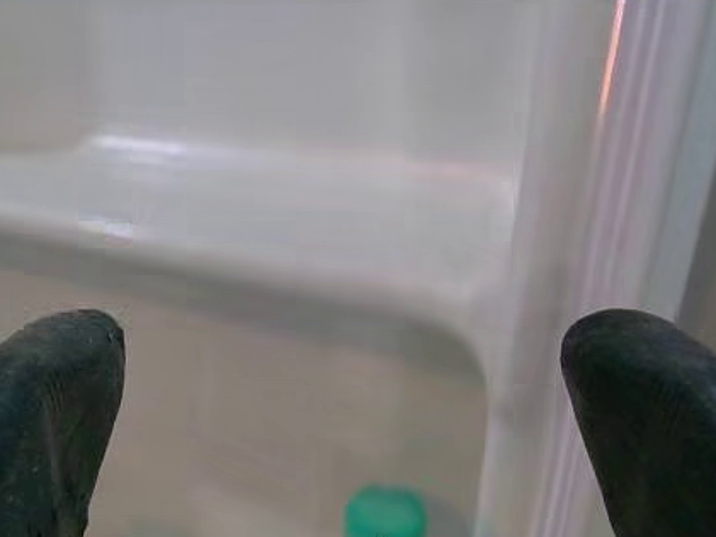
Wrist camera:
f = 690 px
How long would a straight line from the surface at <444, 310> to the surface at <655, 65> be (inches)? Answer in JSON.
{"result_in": 2.5}

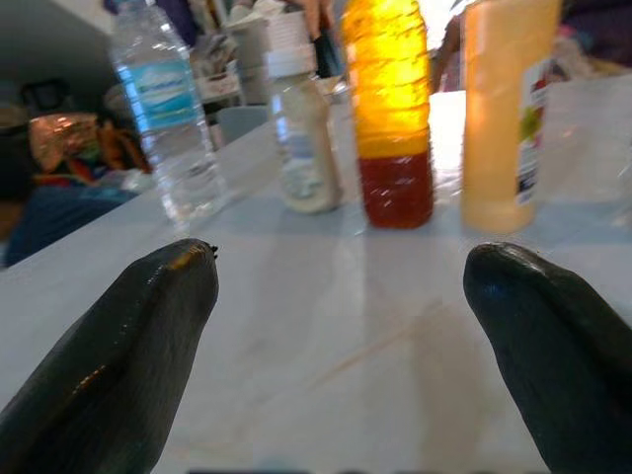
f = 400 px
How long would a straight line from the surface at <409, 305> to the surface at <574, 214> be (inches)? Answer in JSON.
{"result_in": 6.2}

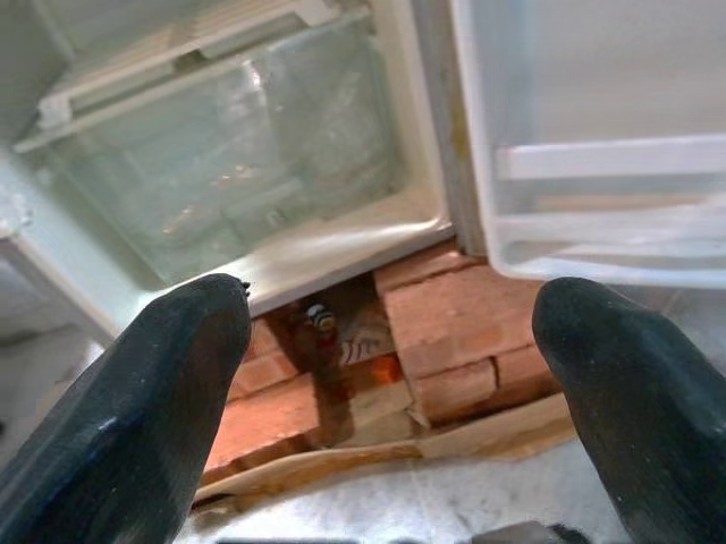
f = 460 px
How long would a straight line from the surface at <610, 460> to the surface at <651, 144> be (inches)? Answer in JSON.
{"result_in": 11.5}

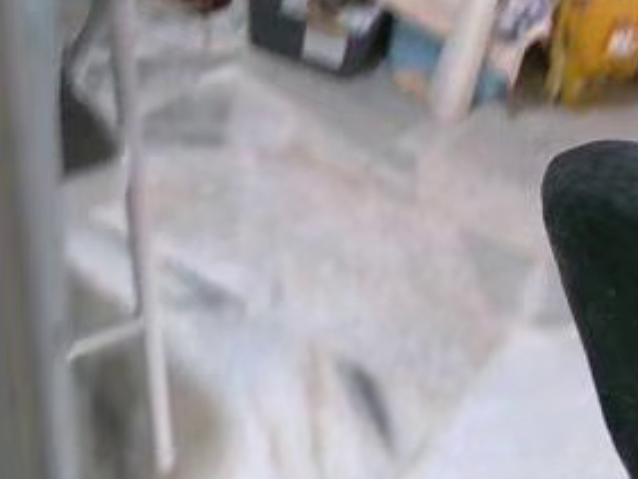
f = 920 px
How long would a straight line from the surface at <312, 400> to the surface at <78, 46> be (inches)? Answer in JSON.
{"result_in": 19.4}

